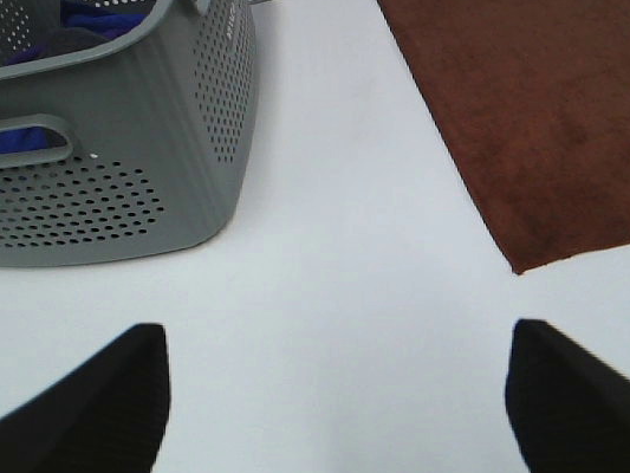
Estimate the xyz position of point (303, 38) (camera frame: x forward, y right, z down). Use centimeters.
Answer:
(62.1, -1.3, -21.3)

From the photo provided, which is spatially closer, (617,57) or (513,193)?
(513,193)

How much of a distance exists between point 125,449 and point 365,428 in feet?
0.910

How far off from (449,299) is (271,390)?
0.135 m

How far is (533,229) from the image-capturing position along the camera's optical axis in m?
0.429

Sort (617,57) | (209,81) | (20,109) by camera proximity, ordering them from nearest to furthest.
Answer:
(20,109)
(209,81)
(617,57)

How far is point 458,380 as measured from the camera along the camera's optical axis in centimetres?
36.9

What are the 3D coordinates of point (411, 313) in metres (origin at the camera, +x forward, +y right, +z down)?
(0.402, 0.067, 0.053)

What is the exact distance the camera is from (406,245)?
43.8 cm

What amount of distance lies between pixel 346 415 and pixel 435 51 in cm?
37.5

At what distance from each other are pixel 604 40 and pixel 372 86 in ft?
0.745

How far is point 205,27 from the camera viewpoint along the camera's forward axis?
1.314ft

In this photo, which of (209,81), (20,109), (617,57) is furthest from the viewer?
(617,57)

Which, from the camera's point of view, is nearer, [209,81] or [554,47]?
[209,81]

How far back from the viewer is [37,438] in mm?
79

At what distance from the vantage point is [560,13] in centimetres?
58.3

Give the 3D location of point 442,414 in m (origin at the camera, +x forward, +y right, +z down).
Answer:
(0.358, 0.077, 0.108)

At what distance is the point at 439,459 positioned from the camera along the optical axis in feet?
1.125

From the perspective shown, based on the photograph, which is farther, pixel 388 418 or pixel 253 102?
pixel 253 102

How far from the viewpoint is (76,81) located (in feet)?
1.041

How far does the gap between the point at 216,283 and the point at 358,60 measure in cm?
28.2

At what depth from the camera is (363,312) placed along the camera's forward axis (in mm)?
408

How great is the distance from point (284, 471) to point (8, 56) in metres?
0.457
